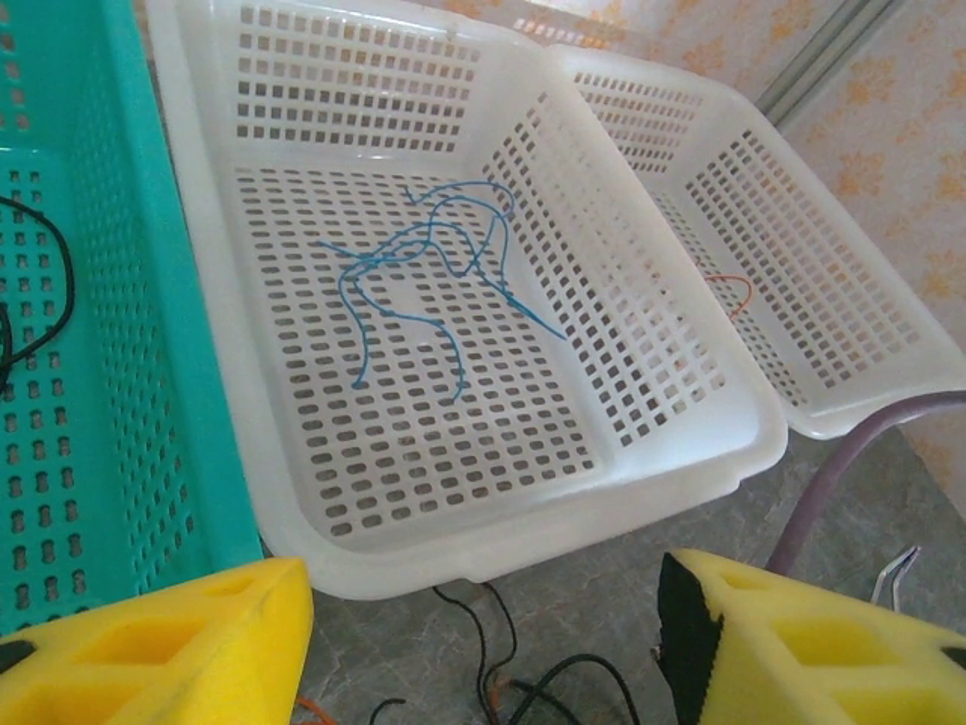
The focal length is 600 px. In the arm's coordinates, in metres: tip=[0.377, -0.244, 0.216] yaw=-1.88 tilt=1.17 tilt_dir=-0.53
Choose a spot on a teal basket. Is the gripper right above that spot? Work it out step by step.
Teal basket: at (126, 497)
Where the gripper would land: below the picture
Error right in the picture ≈ -0.076 m
Error up in the picture ≈ 0.074 m
Picture right, in the arm's axes = (cos(yaw), sin(yaw)) = (cos(-1.88), sin(-1.88)) = (-0.304, -0.953)
Picture up, in the arm's axes = (-sin(yaw), cos(yaw)) = (0.953, -0.304)
Move = error right × picture right + error up × picture up = -0.076 × (-0.304, -0.953) + 0.074 × (0.953, -0.304) = (0.094, 0.050) m
New position = tip + move = (0.377, -0.244) + (0.094, 0.050) = (0.471, -0.194) m
Distance to move = √(0.094² + 0.050²) = 0.106 m
Lined up (within 0.02 m)? 0.106 ≥ 0.02, so no
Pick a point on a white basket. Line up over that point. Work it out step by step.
White basket: at (575, 441)
Where the gripper would land: below the picture
Error right in the picture ≈ 0.151 m
Error up in the picture ≈ 0.161 m
Picture right, in the arm's axes = (cos(yaw), sin(yaw)) = (cos(-1.88), sin(-1.88)) = (-0.304, -0.953)
Picture up, in the arm's axes = (-sin(yaw), cos(yaw)) = (0.953, -0.304)
Move = error right × picture right + error up × picture up = 0.151 × (-0.304, -0.953) + 0.161 × (0.953, -0.304) = (0.108, -0.193) m
New position = tip + move = (0.377, -0.244) + (0.108, -0.193) = (0.485, -0.437) m
Distance to move = √(0.108² + (-0.193)²) = 0.221 m
Lined up before the move (within 0.02 m)? 0.221 ≥ 0.02, so no
